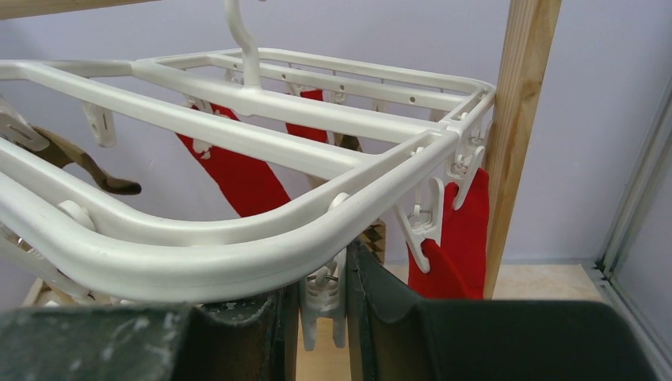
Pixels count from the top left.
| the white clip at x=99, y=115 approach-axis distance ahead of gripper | 5 in |
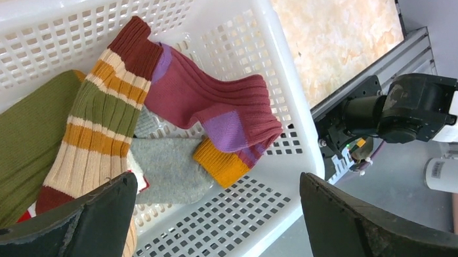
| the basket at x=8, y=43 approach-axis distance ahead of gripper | 4 in |
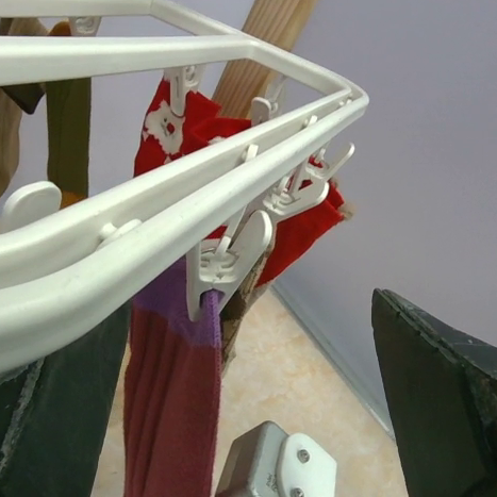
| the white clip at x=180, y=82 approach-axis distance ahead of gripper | 9 in |
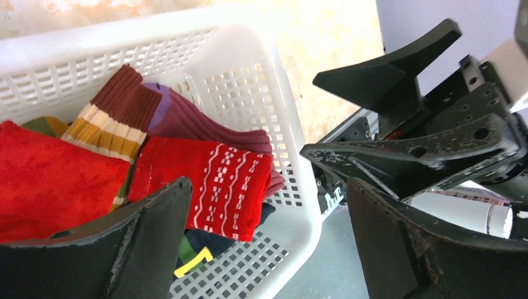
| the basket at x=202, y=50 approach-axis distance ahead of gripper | 6 in |
